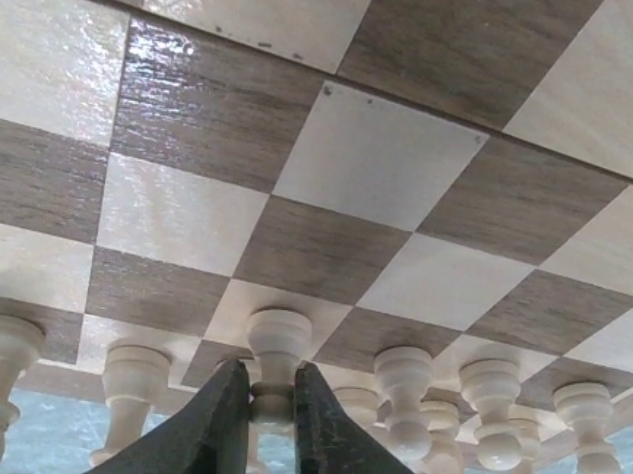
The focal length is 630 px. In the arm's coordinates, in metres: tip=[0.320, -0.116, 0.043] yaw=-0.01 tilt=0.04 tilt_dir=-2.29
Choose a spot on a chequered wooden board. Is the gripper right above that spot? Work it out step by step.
Chequered wooden board: at (544, 151)
Where the gripper would land: (276, 325)
Error right in the picture ~ 0.048 m
Error up in the picture ~ 0.056 m
Picture right, in the arm's axes = (cos(yaw), sin(yaw)) = (cos(-0.01), sin(-0.01)) = (1.000, -0.010)
Picture up, in the arm's axes = (-sin(yaw), cos(yaw)) = (0.010, 1.000)
Move = error right * picture right + error up * picture up = 0.048 * (1.000, -0.010) + 0.056 * (0.010, 1.000) = (0.049, 0.056) m
Goal = tip + move = (0.320, -0.116) + (0.049, 0.056) = (0.369, -0.060) m
Distance to move = sqrt(0.049**2 + 0.056**2) = 0.074 m
Lined up (within 0.02 m)? 0.074 >= 0.02, so no
